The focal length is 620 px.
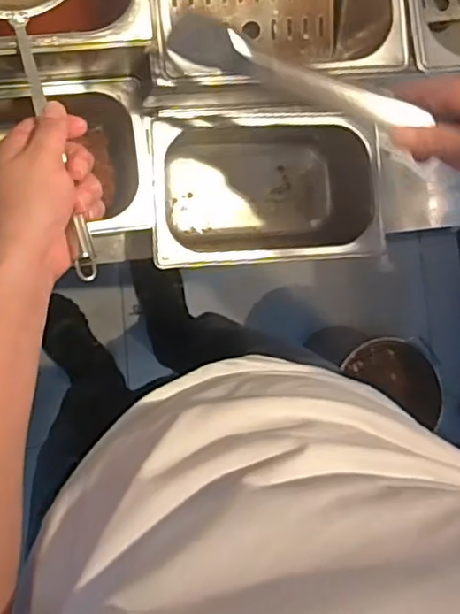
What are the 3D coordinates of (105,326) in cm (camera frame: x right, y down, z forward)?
(-30.6, 3.6, 152.3)

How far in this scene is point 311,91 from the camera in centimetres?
47.3

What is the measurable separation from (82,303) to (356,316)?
705mm

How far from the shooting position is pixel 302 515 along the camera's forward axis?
1.084 feet

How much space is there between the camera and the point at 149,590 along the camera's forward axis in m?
0.33

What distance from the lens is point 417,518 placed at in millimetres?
312

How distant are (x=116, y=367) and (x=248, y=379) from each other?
40.75 inches

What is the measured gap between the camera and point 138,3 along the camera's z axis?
499mm

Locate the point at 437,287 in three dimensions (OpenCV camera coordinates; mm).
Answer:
(527, -70, 1735)

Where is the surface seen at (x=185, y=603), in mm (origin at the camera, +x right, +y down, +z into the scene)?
(-23, 126, 309)

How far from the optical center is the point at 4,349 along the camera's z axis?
381mm

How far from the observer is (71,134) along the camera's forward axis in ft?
1.48

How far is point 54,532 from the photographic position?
1.406 ft

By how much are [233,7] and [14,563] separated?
1.942 feet

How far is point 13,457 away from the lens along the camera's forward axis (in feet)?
1.31
